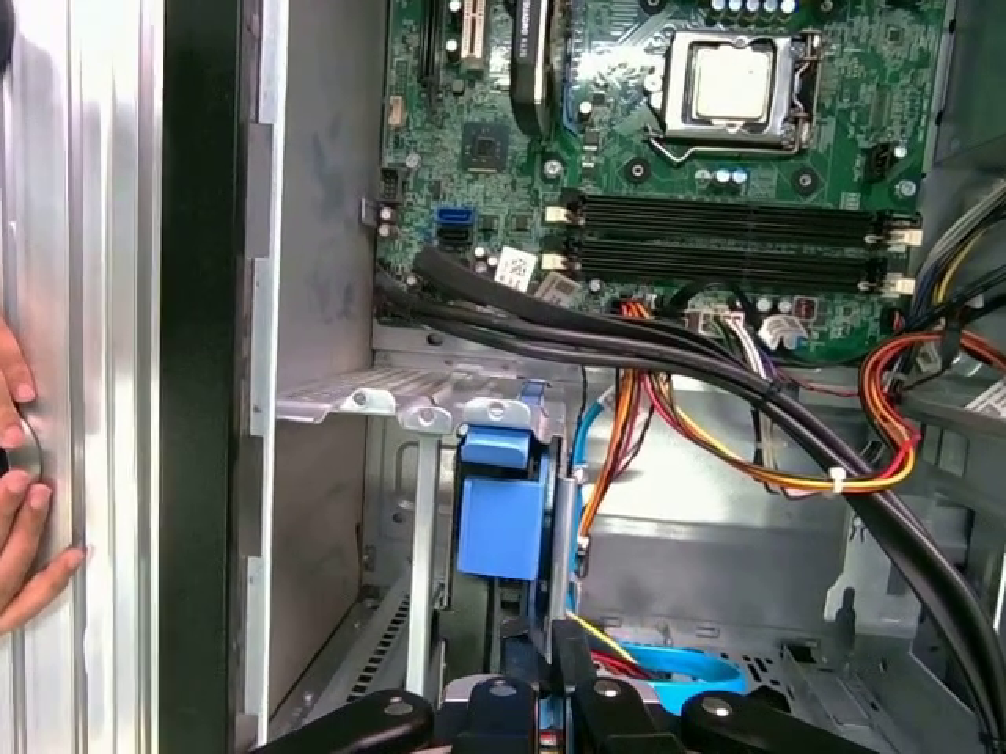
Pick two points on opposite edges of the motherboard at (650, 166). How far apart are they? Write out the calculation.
Real size ≈ 24.6 cm
Endpoints: (382, 150), (919, 183)
Size in pixels = sqrt((919 - 382)^2 + (183 - 150)^2) = 538 px
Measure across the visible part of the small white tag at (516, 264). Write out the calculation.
Real size ≈ 1.4 cm
Endpoints: (509, 287), (521, 250)
Size in pixels = sqrt((521 - 509)^2 + (287 - 250)^2) = 39 px
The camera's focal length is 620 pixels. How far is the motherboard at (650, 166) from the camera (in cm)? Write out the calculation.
Depth = focal length * real size / size in pixels = 620 * 24.6 / 538 = 28.3 cm
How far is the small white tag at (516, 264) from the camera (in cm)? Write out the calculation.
Depth = focal length * real size / size in pixels = 620 * 1.4 / 39 = 22.3 cm
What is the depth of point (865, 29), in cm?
27.3
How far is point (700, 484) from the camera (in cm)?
31.8
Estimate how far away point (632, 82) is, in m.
0.28
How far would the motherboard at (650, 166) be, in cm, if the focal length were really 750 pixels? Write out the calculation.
Depth = focal length * real size / size in pixels = 750 * 24.6 / 538 = 34.3 cm
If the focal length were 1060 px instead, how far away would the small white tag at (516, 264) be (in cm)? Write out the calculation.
Depth = focal length * real size / size in pixels = 1060 * 1.4 / 39 = 38.1 cm
